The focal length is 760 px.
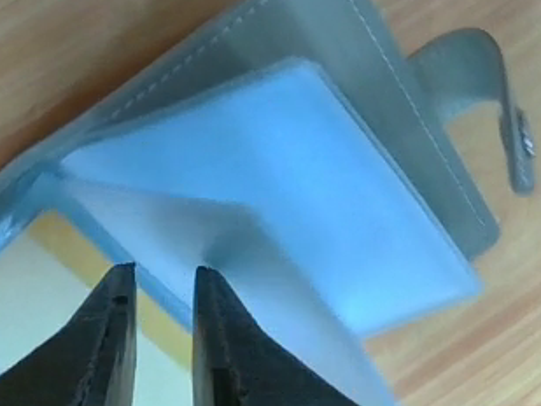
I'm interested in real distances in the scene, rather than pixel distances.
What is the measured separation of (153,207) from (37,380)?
76mm

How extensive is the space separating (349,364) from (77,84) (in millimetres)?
87

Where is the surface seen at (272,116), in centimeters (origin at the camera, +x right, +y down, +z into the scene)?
(0.0, -1.7, 14.6)

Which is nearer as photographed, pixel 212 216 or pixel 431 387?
pixel 212 216

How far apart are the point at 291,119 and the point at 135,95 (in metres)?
0.03

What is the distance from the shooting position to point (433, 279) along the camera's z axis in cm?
17.5

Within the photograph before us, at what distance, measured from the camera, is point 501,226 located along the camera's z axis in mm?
250

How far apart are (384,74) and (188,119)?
0.05 meters

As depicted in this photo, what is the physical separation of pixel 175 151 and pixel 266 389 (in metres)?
0.07

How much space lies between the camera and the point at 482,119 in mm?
226

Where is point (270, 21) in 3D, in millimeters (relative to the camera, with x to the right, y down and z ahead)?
(0, -37, 154)

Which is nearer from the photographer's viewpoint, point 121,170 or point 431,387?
point 121,170

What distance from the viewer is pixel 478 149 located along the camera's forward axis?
23.0 centimetres

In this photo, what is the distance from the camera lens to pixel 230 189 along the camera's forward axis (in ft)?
0.51

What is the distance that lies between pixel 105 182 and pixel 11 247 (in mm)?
24

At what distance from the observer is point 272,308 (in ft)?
0.54

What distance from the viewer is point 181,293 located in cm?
17.3

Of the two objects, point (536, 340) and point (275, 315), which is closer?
point (275, 315)

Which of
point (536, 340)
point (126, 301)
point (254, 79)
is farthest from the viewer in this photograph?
point (536, 340)

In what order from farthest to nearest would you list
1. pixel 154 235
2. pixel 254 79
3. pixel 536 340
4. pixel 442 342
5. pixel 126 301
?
1. pixel 536 340
2. pixel 442 342
3. pixel 154 235
4. pixel 254 79
5. pixel 126 301

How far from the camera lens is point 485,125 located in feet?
0.75

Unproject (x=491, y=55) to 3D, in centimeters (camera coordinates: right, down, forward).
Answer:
(6.0, -4.1, 21.7)

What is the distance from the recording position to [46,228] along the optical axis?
159 mm
